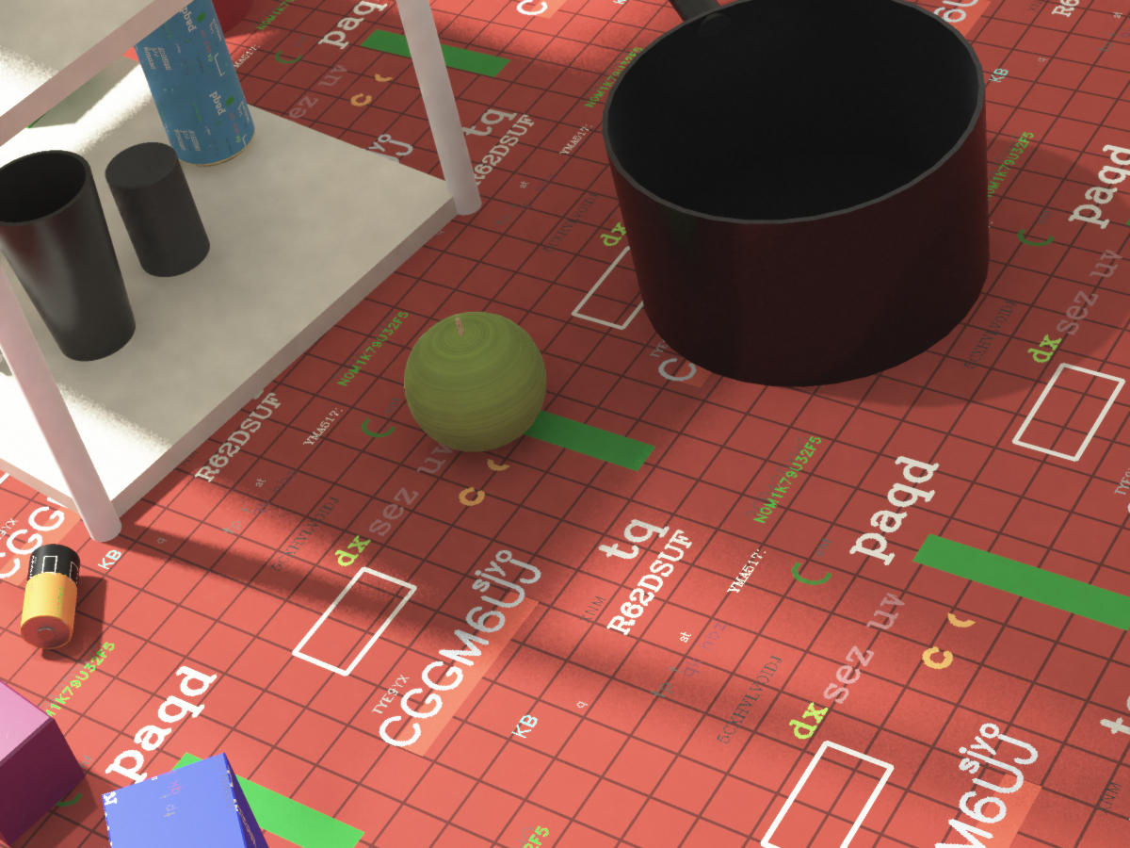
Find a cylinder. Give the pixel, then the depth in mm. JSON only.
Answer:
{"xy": [157, 209], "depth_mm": 1288}

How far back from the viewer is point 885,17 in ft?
4.029

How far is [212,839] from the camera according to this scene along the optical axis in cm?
94.0

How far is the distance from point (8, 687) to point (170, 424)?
21.2cm

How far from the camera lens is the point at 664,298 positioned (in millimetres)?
1191

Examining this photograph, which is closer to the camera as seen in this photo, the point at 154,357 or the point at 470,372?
the point at 470,372

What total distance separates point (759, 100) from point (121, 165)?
0.369 metres

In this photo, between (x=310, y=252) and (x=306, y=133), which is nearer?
(x=310, y=252)

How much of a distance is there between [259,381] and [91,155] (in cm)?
26.0

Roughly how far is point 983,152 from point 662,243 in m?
0.173

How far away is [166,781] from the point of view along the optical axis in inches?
38.08

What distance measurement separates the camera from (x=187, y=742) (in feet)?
3.559

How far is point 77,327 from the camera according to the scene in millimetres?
1259

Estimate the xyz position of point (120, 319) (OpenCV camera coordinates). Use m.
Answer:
(-0.253, -0.059, 1.273)

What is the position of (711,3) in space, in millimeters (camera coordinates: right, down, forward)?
(81, -233, 1246)

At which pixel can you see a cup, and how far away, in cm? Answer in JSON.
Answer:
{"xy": [64, 252], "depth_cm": 121.9}

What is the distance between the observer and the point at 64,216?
1.204 meters

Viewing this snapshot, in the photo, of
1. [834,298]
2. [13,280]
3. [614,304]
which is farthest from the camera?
[13,280]

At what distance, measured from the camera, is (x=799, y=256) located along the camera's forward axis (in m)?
1.116
